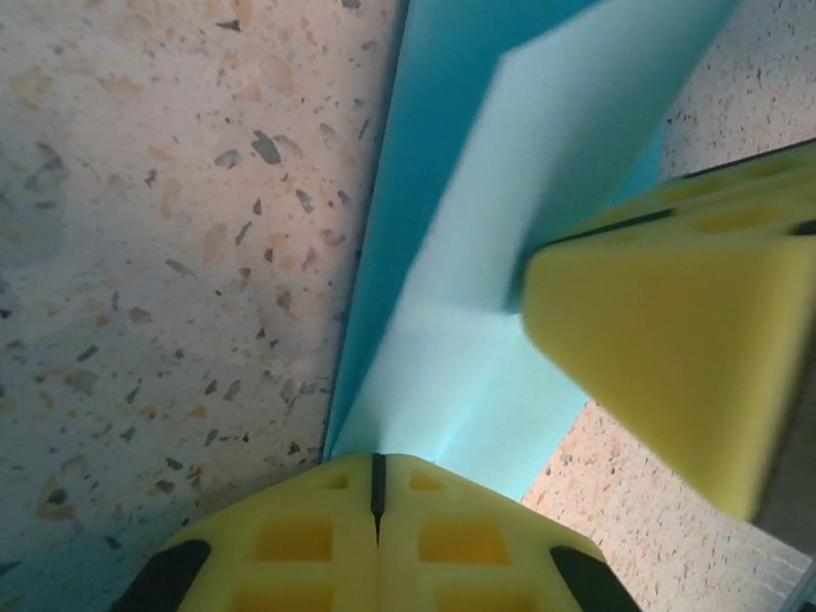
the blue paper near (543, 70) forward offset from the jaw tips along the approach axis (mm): 19
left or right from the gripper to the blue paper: right
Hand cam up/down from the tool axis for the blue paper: up
